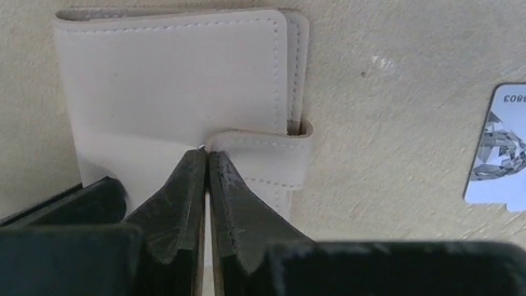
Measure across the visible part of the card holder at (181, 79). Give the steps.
True size: about 8.2 cm
Edges: (68, 112), (301, 112)
Size in pixels = 301 - 68 = 233 px
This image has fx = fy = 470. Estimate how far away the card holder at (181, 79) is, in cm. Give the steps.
Distance = focal length * true size / size in pixels = 470 * 8.2 / 233 = 16.5 cm
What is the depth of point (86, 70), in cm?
15.7
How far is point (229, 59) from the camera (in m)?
0.154
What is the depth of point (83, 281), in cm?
3.1
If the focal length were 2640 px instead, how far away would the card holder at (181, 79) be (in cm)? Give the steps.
Distance = focal length * true size / size in pixels = 2640 * 8.2 / 233 = 92.9 cm
